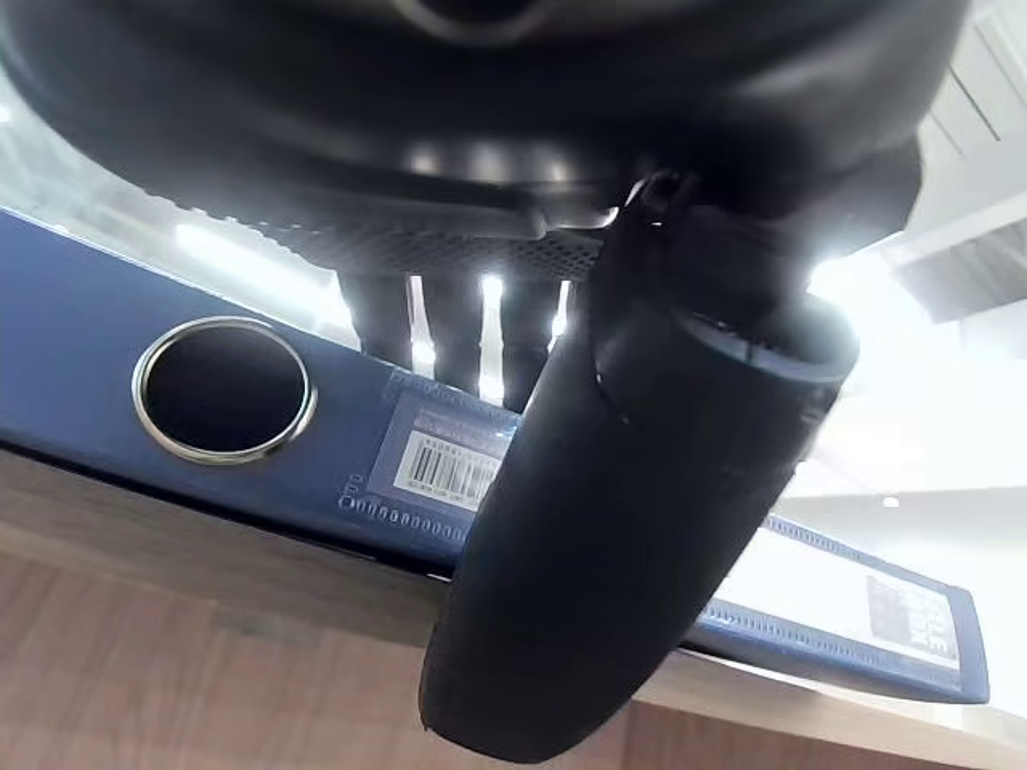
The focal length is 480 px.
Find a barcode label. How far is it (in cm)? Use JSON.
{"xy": [440, 469], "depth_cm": 9.6}
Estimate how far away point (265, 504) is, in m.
0.089
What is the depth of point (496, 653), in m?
0.064
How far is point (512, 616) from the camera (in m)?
0.062
